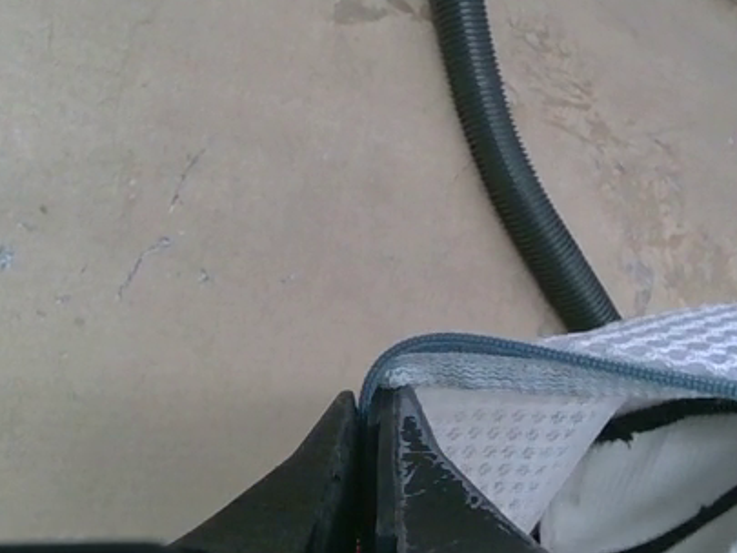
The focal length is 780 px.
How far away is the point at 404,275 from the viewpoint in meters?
0.363

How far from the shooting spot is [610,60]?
48.0 centimetres

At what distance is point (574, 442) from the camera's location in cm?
17.1

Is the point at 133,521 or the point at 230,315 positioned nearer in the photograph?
the point at 133,521

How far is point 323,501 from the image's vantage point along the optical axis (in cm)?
9.1

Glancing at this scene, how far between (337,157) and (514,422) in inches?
8.20

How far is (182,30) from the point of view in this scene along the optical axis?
31.6 cm

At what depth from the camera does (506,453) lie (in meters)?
0.167

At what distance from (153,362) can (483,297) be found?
16.9 centimetres

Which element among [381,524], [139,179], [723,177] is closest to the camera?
[381,524]

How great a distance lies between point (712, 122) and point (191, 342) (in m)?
0.418

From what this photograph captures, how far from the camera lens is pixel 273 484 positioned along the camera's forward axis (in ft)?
0.324

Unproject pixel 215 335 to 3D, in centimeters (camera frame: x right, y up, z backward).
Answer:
(-5.8, -2.3, -30.6)

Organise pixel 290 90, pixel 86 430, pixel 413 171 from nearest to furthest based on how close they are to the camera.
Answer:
pixel 86 430, pixel 290 90, pixel 413 171

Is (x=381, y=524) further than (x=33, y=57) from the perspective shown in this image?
No

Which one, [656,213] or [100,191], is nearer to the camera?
[100,191]

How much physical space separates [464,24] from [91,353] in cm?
23.0

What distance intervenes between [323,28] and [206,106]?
73 millimetres

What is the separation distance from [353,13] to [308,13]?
0.026 metres

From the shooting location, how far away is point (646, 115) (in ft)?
1.626

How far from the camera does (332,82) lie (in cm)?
35.5

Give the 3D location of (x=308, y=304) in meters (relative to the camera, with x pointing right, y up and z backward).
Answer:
(-0.024, -0.012, -0.331)

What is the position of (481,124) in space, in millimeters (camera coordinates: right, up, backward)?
(57, 75, -386)
